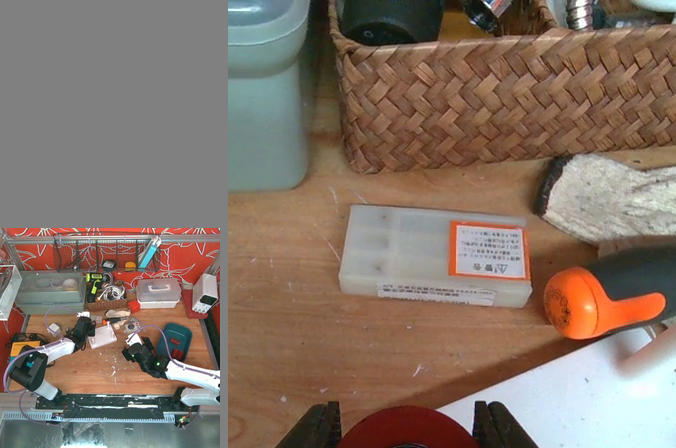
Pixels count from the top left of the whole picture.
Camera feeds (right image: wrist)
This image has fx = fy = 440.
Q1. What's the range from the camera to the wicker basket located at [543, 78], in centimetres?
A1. 22.3 cm

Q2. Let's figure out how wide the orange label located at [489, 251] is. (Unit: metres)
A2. 0.040 m

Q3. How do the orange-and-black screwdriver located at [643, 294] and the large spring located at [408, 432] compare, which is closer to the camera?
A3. The large spring

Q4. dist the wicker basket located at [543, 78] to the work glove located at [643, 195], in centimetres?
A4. 9.5 cm

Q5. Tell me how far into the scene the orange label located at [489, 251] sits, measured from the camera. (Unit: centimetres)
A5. 22.7 cm

